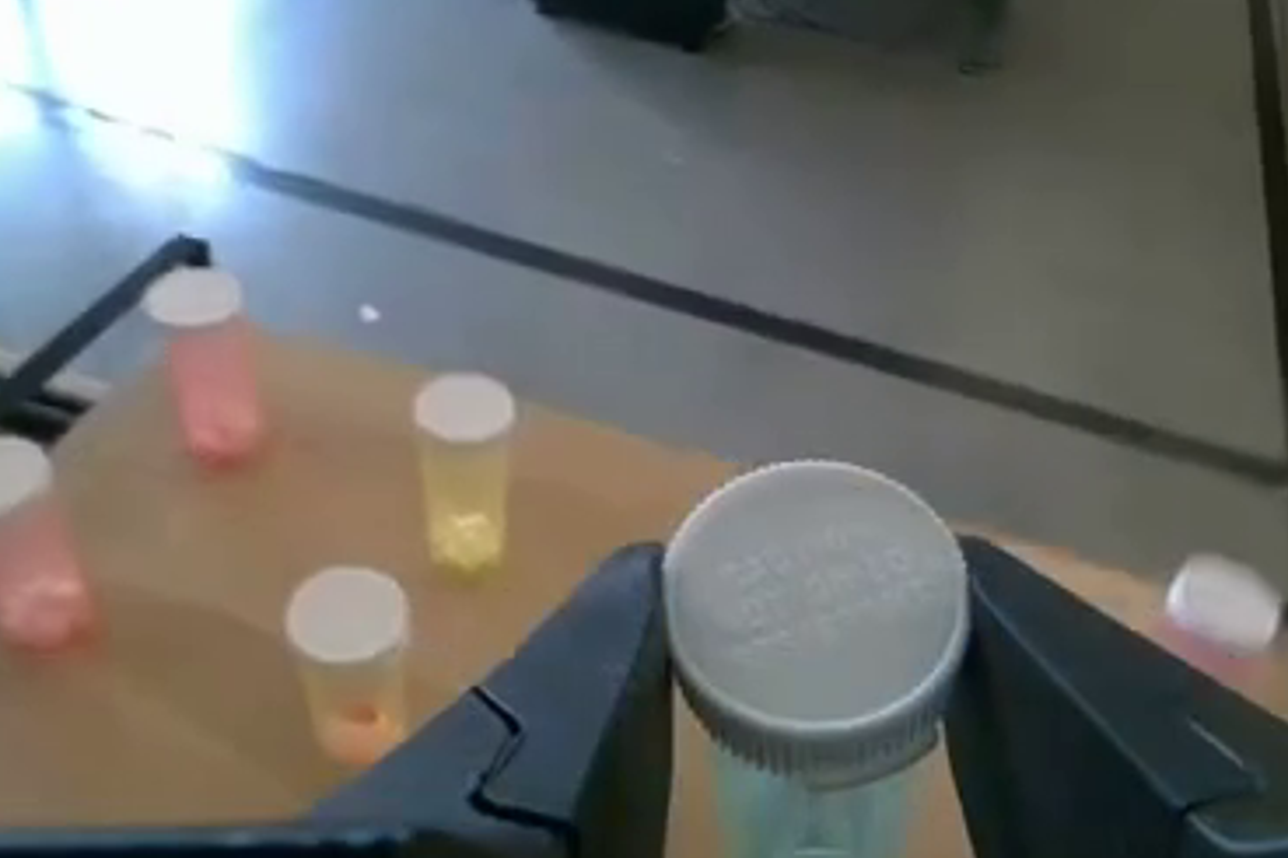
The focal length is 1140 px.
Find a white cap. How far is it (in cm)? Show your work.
Pixel: (817, 579)
Opposite edges: (815, 464), (815, 782)
Span in the image = 782 − 464 = 318 px
True span ≈ 2.7 cm
Distance from the camera = focal length × true span / span in the image = 1140 × 2.7 / 318 = 9.7 cm
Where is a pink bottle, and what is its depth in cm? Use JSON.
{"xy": [197, 302], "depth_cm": 32.8}
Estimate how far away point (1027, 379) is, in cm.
202.8
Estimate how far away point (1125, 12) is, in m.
3.361
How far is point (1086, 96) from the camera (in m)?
2.916
